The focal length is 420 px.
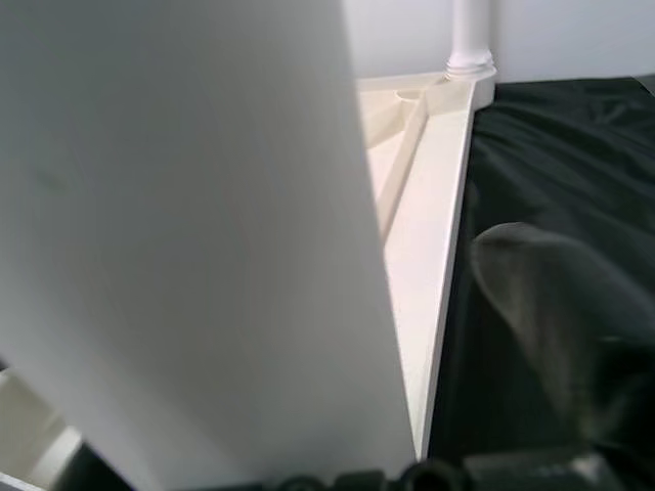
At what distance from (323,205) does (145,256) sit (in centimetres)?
6.0

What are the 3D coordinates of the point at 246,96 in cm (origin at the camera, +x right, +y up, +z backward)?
(-1.0, 1.8, -5.2)

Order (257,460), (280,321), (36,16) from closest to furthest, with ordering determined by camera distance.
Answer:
(36,16) → (280,321) → (257,460)

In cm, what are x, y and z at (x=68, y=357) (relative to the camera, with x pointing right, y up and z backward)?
(-4.1, -1.8, -6.4)

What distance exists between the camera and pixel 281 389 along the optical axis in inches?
2.78

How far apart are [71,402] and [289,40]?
84mm

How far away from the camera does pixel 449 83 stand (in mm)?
463

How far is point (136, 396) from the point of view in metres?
0.07

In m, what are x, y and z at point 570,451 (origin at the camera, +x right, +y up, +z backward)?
(0.028, -0.025, -0.048)

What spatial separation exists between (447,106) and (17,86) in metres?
0.48

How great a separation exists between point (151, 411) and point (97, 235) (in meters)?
0.04

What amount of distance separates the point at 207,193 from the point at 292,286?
21 millimetres

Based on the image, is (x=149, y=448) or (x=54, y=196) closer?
(x=54, y=196)

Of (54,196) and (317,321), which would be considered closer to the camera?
(54,196)

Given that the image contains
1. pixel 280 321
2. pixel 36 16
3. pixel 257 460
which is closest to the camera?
pixel 36 16

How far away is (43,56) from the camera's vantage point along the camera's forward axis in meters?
0.04

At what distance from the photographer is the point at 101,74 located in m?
0.04

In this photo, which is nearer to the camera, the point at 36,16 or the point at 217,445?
the point at 36,16

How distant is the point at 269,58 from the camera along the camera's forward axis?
0.214ft

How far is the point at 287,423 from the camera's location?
8.5 centimetres

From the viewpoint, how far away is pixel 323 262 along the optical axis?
0.245ft

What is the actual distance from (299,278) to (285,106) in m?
0.03

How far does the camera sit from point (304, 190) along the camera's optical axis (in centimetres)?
6.4
